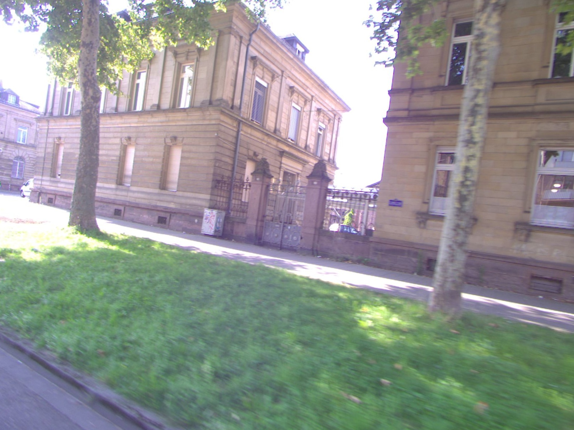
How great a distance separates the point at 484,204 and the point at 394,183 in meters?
2.66

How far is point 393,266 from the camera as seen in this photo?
1123 cm

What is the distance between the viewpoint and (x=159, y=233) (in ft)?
44.5

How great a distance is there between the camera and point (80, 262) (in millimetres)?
6436

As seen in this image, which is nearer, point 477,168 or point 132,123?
point 477,168

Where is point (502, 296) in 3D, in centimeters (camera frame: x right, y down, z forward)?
(511, 187, 839)

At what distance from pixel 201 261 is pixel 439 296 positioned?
4928mm

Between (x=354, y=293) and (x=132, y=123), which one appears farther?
(x=132, y=123)

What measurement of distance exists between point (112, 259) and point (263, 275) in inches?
119

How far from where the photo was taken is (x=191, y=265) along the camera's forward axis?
24.4 ft

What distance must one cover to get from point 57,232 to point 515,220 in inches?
492

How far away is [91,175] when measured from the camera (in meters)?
10.5

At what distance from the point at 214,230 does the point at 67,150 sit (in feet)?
43.5

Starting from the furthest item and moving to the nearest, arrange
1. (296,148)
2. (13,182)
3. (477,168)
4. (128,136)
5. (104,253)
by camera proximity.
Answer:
(13,182) > (296,148) > (128,136) > (104,253) > (477,168)

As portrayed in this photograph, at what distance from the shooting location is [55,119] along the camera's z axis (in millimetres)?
22415

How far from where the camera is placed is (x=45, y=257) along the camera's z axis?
6.62 m

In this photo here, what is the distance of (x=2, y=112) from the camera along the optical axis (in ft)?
144

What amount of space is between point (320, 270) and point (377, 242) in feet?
11.1

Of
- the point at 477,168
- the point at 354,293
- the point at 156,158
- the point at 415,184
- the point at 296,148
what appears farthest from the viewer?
the point at 296,148

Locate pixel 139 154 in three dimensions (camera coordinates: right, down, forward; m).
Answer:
(-7.54, -2.95, 18.12)

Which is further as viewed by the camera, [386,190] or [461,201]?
[386,190]

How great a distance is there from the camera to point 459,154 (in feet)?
18.2

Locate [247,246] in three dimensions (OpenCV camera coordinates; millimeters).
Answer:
(-1439, 1118, 12939)
